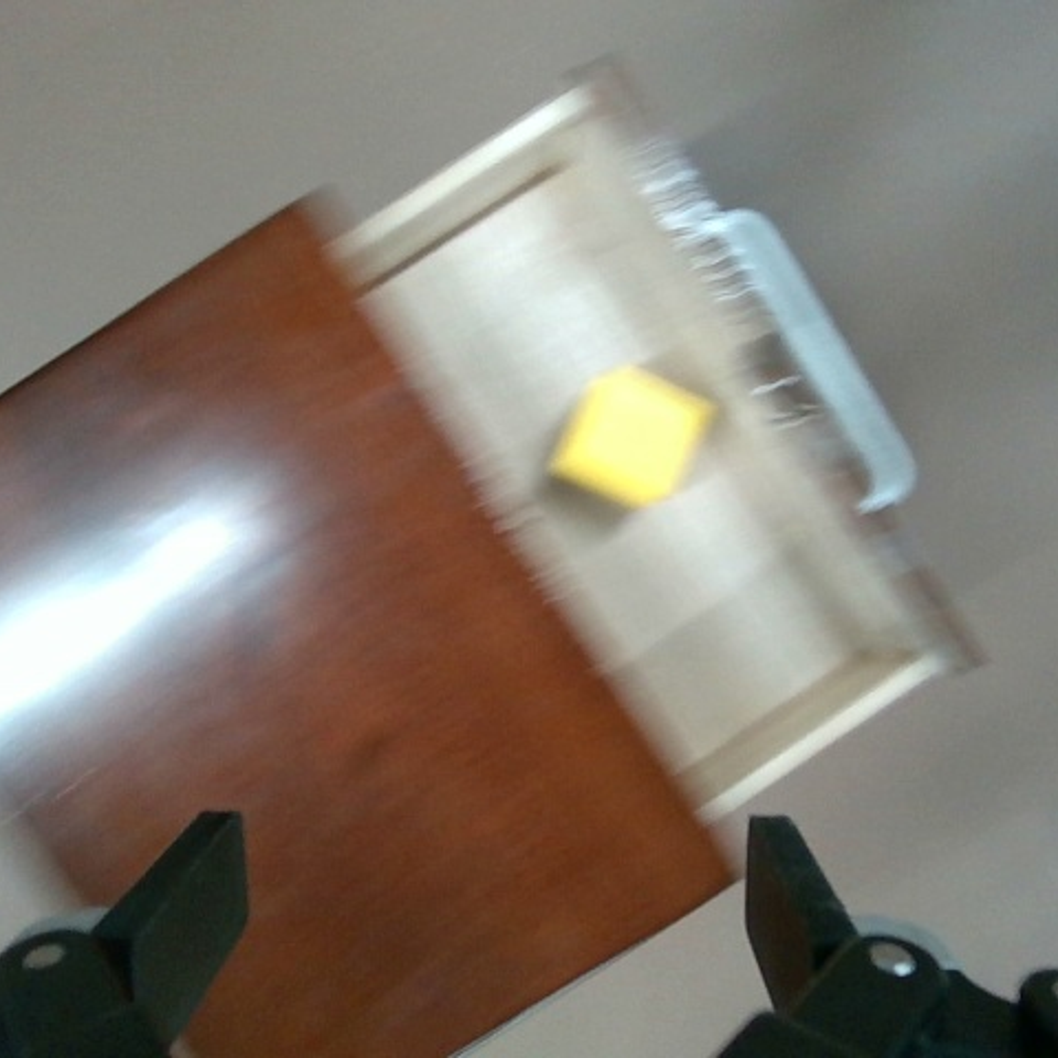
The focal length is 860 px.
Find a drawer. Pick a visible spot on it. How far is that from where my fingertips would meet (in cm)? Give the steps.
Where the fingertips would meet: pixel (495, 861), depth ~ 16.4 cm
Drawer: pixel (470, 270), depth ~ 50.0 cm
Ahead = object depth - fingertip depth = 50.0 - 16.4 = 33.6 cm
Right of the fingertips ~ -3.6 cm
Down from the fingertips ~ -22.0 cm
Distance = sqrt(ahead**2 + right**2 + down**2) = sqrt(33.6**2 + (-3.6)**2 + (-22.0)**2) = 40.3 cm
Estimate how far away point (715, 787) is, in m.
0.47
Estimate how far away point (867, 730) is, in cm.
59.0
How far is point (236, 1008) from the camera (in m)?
0.37
